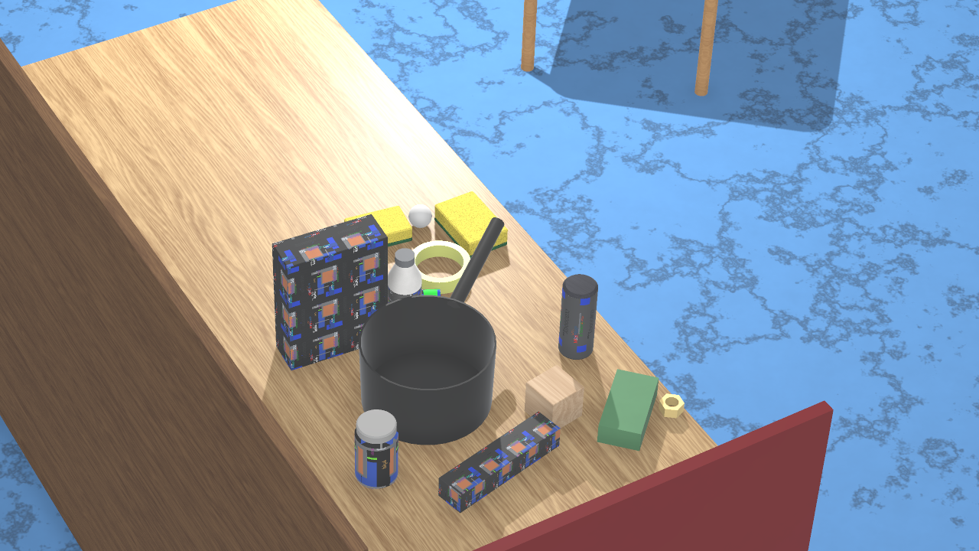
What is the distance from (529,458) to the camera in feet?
11.259

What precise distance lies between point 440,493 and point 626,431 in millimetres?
288

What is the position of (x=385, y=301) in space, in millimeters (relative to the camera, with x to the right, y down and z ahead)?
(-155, 38, 3572)

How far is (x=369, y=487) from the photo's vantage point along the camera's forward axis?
11.136 ft

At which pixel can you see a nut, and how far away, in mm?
[672,402], 3539 mm

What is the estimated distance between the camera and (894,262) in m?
4.746

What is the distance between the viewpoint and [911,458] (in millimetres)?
4347

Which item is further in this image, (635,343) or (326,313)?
(635,343)

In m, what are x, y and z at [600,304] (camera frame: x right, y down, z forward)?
(0.216, 0.056, 4.629)

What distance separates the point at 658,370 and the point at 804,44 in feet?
3.625

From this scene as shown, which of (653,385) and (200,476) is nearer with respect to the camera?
(200,476)

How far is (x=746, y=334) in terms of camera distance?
4579 millimetres

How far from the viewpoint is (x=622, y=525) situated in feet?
10.125

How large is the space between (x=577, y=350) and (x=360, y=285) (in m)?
0.344

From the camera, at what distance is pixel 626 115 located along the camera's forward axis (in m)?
5.068

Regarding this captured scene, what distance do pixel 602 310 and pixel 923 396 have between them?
2.075ft

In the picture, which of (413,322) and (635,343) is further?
(635,343)

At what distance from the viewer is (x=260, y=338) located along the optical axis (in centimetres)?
362.3

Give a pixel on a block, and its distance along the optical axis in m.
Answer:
(628, 409), 3.485 m
